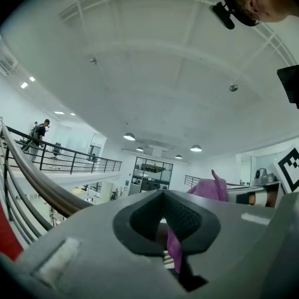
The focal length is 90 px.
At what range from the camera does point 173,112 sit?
11.151 ft

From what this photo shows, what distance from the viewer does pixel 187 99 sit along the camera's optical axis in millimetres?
2561

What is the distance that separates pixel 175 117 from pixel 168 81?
176.6 cm

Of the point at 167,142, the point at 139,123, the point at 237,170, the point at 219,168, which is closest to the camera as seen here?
the point at 237,170

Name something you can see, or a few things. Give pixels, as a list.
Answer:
- cloth (173, 249)

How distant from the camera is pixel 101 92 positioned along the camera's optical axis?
8.888ft

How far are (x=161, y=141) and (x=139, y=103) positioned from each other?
3414 millimetres

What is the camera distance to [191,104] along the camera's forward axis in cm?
274.0

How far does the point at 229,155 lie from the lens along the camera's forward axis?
9.165ft

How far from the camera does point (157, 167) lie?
7614mm

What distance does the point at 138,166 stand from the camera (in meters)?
7.620

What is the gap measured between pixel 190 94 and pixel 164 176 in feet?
21.385

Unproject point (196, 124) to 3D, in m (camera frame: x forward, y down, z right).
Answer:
(3.593, -1.172, 2.138)

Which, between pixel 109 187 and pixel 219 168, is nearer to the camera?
pixel 219 168

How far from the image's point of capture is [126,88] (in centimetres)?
272.1

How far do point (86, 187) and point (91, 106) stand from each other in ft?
23.937

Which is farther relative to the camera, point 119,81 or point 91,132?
point 91,132

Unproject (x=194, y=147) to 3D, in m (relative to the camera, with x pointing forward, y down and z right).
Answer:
(3.343, -0.078, 1.862)
